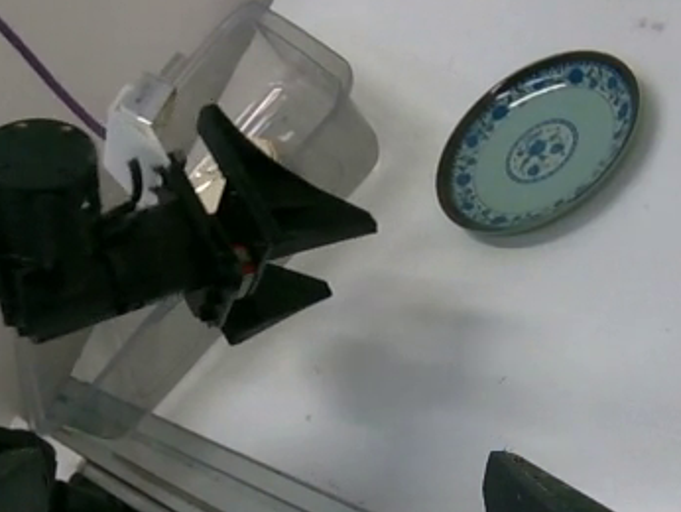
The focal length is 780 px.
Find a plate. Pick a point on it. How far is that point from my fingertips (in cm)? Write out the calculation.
Where the fingertips would meet: pixel (260, 470), depth ≈ 14.9 cm
Plate: pixel (546, 134), depth ≈ 54.7 cm
Forward = object depth − fingertip depth = 54.7 − 14.9 = 39.8 cm
Right of the fingertips ≈ 18.7 cm
Down from the fingertips ≈ -18.7 cm
Straight-line distance = √(forward² + right² + down²) = √(39.8² + 18.7² + (-18.7)²) = 47.8 cm
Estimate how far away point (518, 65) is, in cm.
60.4
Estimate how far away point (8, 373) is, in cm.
91.0
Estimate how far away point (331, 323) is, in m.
0.62
